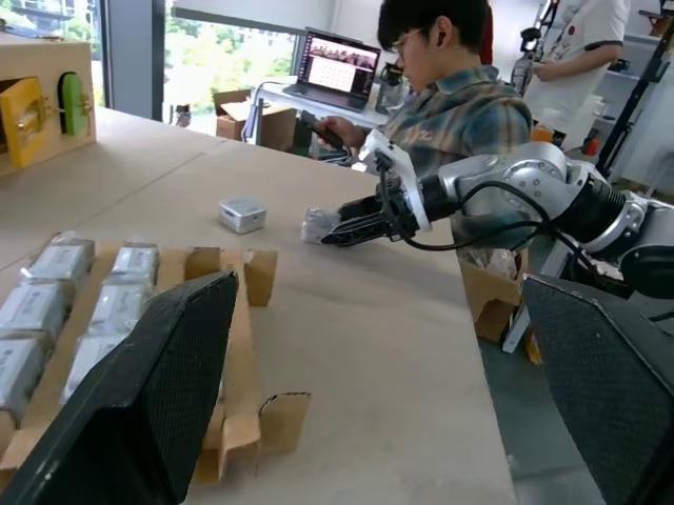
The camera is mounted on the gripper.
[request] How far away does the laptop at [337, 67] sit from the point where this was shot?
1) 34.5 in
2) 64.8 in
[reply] 2)
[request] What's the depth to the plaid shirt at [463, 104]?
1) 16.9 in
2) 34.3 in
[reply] 2)
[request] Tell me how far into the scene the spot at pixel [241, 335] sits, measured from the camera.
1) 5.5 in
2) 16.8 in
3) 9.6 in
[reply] 3)
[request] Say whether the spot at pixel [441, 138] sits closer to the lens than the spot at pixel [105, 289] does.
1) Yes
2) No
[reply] 2)
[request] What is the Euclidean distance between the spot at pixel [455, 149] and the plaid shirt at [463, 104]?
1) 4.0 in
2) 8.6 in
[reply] 1)
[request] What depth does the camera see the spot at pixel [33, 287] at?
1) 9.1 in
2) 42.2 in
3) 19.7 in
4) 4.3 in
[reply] 1)
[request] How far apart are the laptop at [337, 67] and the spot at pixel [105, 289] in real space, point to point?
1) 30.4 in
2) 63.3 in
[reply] 2)
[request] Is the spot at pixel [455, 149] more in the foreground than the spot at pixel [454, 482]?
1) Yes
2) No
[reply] 2)
